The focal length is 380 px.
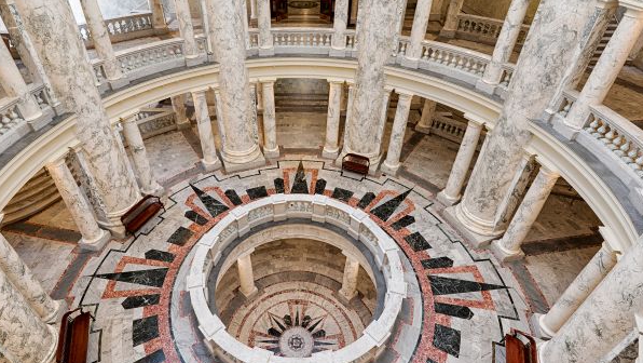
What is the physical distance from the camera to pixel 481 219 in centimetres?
1358

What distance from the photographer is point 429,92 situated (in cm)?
1393

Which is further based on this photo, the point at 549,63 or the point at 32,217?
the point at 32,217

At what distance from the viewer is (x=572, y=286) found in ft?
33.5

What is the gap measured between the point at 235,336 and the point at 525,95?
12.3 metres

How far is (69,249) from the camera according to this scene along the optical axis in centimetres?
1292

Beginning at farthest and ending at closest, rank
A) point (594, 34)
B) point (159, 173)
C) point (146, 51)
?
1. point (159, 173)
2. point (146, 51)
3. point (594, 34)

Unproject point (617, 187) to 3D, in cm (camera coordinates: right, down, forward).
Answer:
(652, 12, 896)

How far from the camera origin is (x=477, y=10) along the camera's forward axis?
2013cm

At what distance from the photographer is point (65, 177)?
11.0 meters

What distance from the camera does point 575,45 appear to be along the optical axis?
31.9ft

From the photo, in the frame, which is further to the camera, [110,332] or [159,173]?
[159,173]

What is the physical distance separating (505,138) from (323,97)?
12143 mm

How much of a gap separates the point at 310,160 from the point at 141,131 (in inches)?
344

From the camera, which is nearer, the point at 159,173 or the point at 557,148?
the point at 557,148

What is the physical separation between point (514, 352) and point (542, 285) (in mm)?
3505

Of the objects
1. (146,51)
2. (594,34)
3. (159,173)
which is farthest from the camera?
(159,173)

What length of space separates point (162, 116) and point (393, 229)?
12.9 m

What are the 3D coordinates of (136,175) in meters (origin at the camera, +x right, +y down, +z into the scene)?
(-7.86, -0.26, 15.78)

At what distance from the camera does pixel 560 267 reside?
13.4 metres

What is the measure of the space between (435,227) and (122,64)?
12.3 m

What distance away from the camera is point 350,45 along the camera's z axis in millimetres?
14832

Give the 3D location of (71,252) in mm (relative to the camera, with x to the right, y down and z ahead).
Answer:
(-8621, 2427, 12785)
